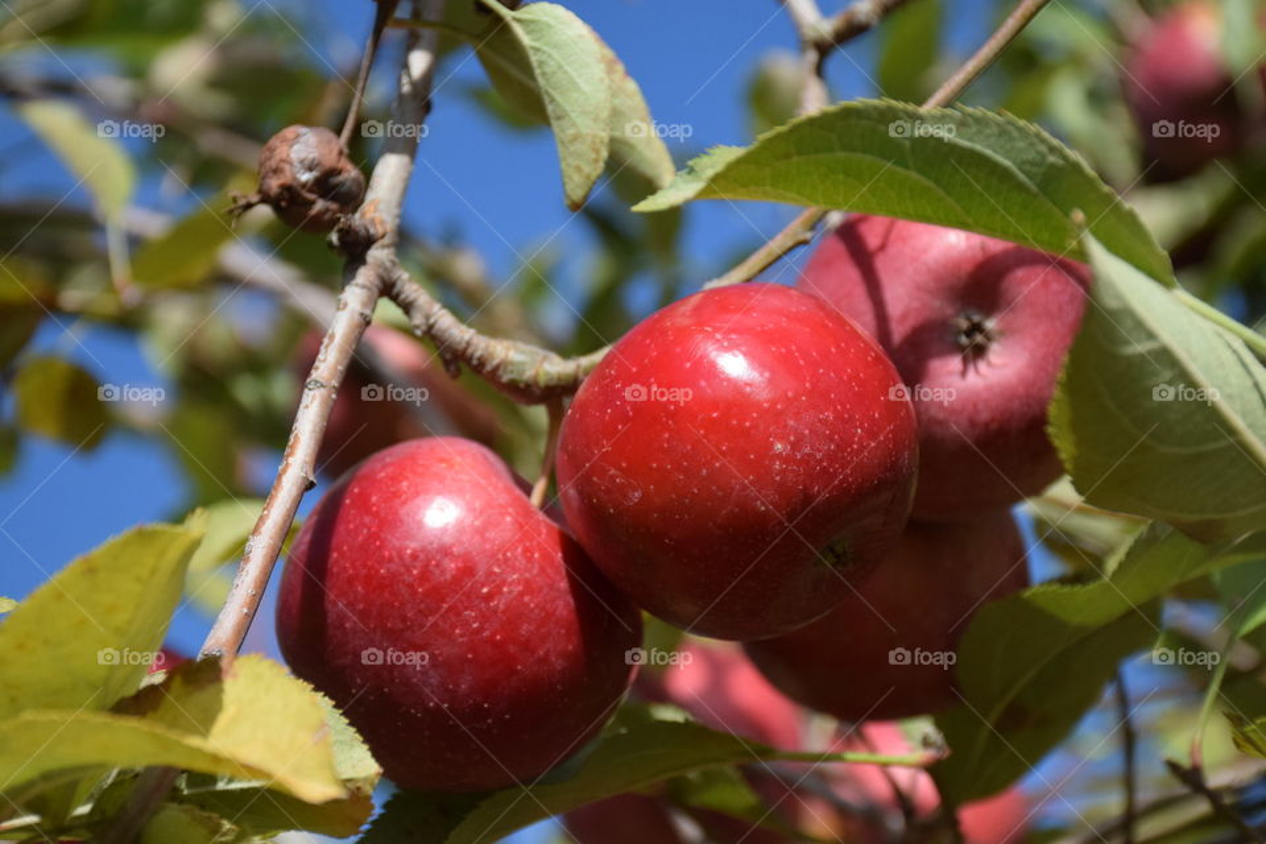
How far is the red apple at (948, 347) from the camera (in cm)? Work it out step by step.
Edge pixels: (935, 225), (935, 521)
Real size ≈ 5.7 cm
Apparent size = 521 − 225 = 296 px
Focal length ≈ 2940 px
Depth = focal length × real size ÷ apparent size = 2940 × 5.7 ÷ 296 = 56.6 cm
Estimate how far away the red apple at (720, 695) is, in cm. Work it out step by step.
Edge pixels: (646, 671), (797, 749)
Real size ≈ 4.7 cm
Apparent size = √((797 − 646)² + (749 − 671)²) = 170 px
Depth = focal length × real size ÷ apparent size = 2940 × 4.7 ÷ 170 = 81.3 cm
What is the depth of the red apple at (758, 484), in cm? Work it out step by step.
Edge pixels: (555, 461), (917, 461)
Real size ≈ 6.4 cm
Apparent size = 917 − 555 = 362 px
Depth = focal length × real size ÷ apparent size = 2940 × 6.4 ÷ 362 = 52.0 cm
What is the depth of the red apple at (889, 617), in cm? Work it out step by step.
Edge pixels: (783, 693), (1017, 522)
Real size ≈ 5.8 cm
Apparent size = √((1017 − 783)² + (693 − 522)²) = 290 px
Depth = focal length × real size ÷ apparent size = 2940 × 5.8 ÷ 290 = 58.8 cm
